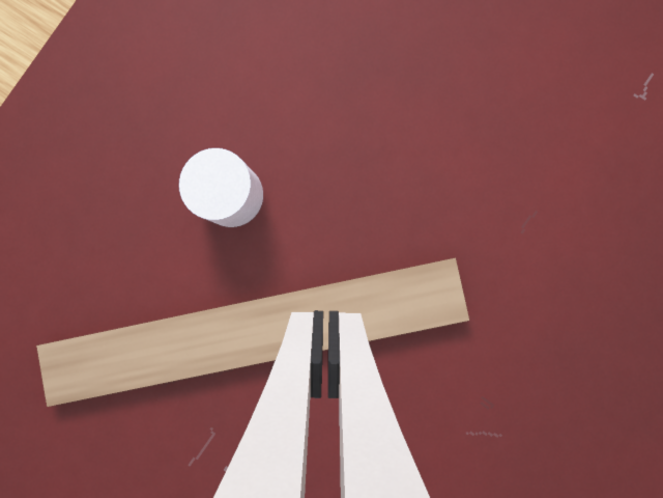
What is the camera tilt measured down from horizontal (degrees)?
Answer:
85
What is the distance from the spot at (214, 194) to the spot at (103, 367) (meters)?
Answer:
0.066
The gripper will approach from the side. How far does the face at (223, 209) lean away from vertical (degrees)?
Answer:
90
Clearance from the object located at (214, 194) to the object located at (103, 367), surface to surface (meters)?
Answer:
0.024
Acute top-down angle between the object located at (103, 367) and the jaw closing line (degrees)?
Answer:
13
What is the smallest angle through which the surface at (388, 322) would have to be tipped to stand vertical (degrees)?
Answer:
90
